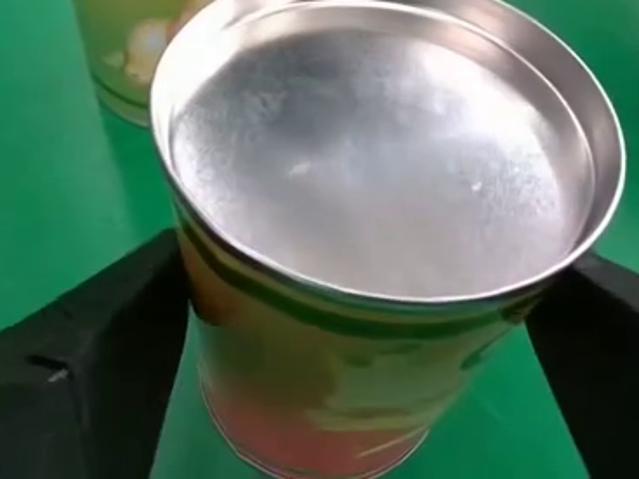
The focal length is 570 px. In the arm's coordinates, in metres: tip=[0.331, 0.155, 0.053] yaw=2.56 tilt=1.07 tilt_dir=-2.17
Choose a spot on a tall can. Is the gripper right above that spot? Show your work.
Tall can: at (386, 216)
Spot straight below the gripper: (371, 262)
Offset right in the image ~ -0.001 m
Offset up in the image ~ -0.008 m, after correcting for the viewing angle (in raw pixels, the point is above the landing spot)
Image right, in the arm's axes = (cos(yaw), sin(yaw)) = (cos(2.56), sin(2.56)) = (-0.836, 0.549)
Image up, in the arm's axes = (-sin(yaw), cos(yaw)) = (-0.549, -0.836)
Move = offset right * image right + offset up * image up = -0.001 * (-0.836, 0.549) + (-0.008) * (-0.549, -0.836) = (0.005, 0.006) m
Goal = tip + move = (0.331, 0.155) + (0.005, 0.006) = (0.336, 0.161) m
Length of the move = sqrt(0.005**2 + 0.006**2) = 0.008 m
Lined up (within 0.02 m)? 0.008 < 0.02, so yes
